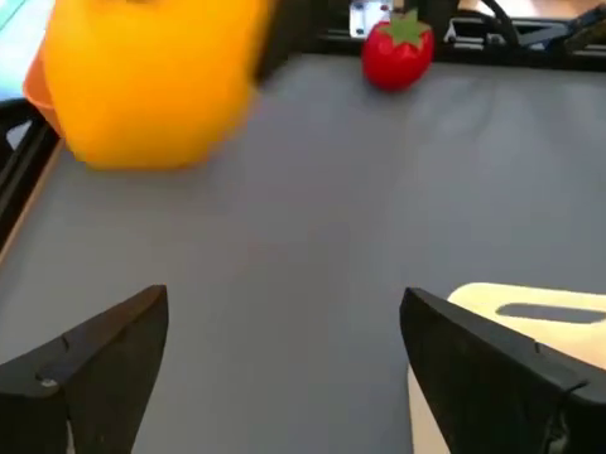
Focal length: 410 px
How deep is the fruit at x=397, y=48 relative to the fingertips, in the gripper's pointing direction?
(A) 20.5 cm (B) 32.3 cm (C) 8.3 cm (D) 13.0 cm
B
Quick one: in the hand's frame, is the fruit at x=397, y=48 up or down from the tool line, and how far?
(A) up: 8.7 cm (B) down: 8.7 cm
A
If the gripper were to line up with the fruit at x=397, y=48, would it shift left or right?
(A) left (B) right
B
